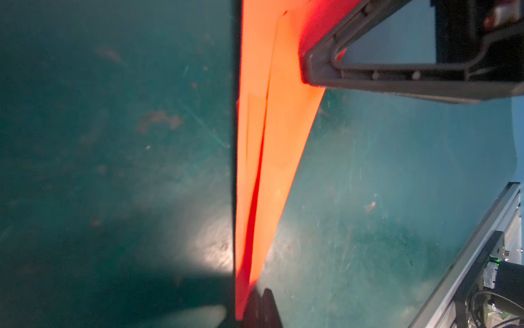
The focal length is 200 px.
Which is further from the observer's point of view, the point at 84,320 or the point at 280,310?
the point at 280,310

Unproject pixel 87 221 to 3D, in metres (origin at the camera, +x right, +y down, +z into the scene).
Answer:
(-0.057, 0.017, 0.065)

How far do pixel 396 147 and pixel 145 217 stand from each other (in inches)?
6.98

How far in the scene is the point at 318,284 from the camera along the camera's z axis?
0.392 ft

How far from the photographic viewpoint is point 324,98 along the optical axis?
11.9 centimetres

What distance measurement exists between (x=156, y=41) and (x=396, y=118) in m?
0.170

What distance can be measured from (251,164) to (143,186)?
0.044m

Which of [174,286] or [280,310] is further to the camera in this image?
[280,310]

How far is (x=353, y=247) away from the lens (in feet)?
0.448

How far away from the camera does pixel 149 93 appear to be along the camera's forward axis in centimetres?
7.4

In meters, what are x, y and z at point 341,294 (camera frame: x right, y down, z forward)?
(0.052, 0.080, 0.131)

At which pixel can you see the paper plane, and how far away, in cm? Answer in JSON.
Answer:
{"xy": [275, 125], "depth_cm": 10.0}

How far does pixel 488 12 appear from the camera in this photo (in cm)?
7.0

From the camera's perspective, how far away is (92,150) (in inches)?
2.58

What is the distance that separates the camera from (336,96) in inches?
4.94

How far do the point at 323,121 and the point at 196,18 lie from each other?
7.9cm

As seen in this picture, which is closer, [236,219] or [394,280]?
[236,219]

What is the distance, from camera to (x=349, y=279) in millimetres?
135
